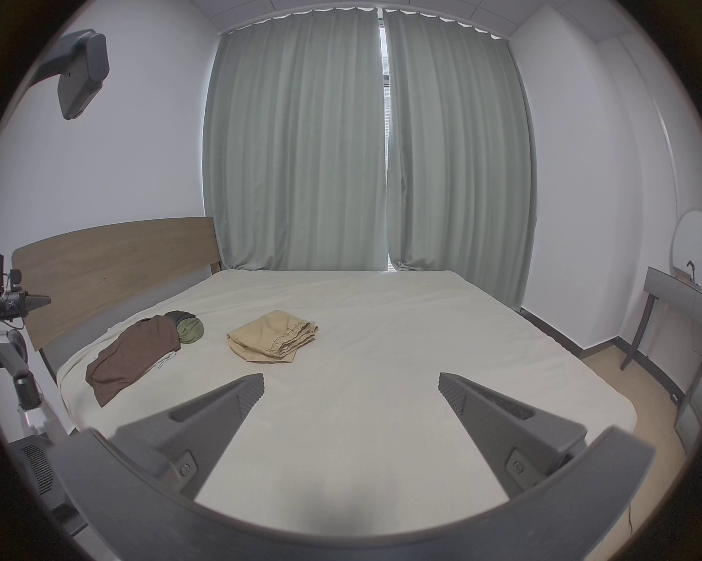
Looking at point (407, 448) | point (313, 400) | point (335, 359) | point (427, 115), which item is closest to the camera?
point (407, 448)

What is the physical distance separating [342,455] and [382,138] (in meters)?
1.634

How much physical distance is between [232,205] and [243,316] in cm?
109.4

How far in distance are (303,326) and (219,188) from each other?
1.476 meters

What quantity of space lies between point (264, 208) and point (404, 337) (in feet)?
4.527

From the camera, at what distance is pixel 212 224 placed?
1.352 metres

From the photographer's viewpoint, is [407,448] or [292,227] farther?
[292,227]

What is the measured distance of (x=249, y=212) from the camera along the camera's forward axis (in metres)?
1.356

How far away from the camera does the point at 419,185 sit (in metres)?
1.231

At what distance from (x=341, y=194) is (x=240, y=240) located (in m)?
0.912

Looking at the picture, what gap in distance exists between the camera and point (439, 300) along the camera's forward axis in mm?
896

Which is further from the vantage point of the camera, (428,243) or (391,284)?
(428,243)

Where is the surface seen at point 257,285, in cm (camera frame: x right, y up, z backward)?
(-58.6, -2.5, -112.6)

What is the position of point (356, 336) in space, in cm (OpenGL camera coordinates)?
(2.0, -18.6, -61.8)

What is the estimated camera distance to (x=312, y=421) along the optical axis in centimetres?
32.5

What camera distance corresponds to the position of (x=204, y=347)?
0.525m

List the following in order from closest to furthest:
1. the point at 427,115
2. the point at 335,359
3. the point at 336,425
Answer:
the point at 336,425
the point at 335,359
the point at 427,115

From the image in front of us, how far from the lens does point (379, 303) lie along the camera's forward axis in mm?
880

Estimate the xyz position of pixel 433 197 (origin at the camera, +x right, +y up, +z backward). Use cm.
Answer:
(61.3, 62.0, -125.9)

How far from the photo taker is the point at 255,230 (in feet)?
4.633

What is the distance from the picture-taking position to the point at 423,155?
3.796 ft

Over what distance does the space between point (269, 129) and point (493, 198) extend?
1.843 metres

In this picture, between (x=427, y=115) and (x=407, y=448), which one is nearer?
(x=407, y=448)
